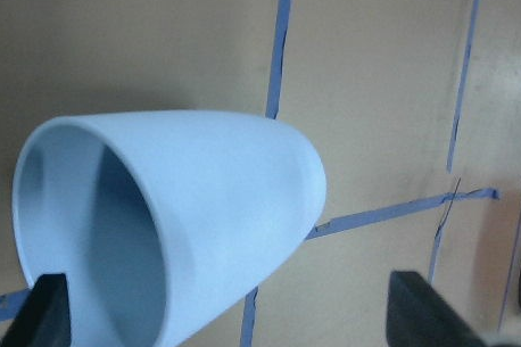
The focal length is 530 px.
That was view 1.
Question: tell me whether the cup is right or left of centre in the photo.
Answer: Left

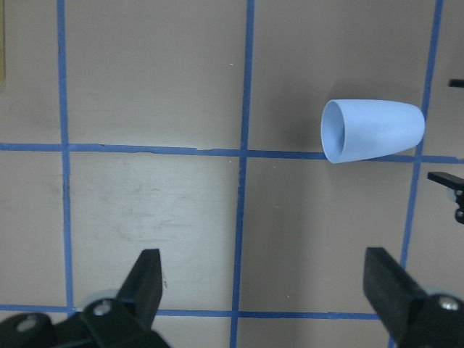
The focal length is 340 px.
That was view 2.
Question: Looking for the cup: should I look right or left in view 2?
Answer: Right

